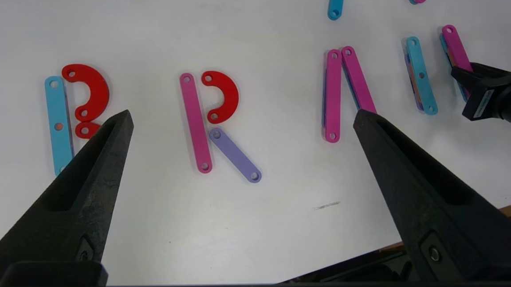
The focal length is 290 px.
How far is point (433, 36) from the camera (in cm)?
43.9
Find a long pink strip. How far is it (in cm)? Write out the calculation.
Location: (332, 92)
Opposite edges: (331, 142), (333, 49)
Apparent size = sqrt((333 - 331)^2 + (142 - 49)^2) = 93 px
Actual size ≈ 13.0 cm
Depth = focal length * actual size / apparent size = 290 * 13.0 / 93 = 40.5 cm
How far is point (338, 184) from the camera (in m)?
0.383
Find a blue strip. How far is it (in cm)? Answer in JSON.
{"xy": [58, 117], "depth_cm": 33.0}
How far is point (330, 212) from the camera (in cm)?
37.6
